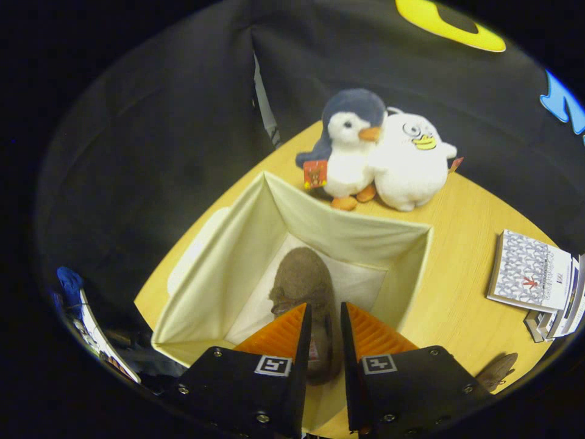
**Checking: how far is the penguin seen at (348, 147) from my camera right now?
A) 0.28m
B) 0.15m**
A)

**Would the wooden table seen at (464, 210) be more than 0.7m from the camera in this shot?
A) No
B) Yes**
A)

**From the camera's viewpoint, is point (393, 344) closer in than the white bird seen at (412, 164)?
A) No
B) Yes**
B)

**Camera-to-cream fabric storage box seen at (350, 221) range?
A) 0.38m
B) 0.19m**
B)

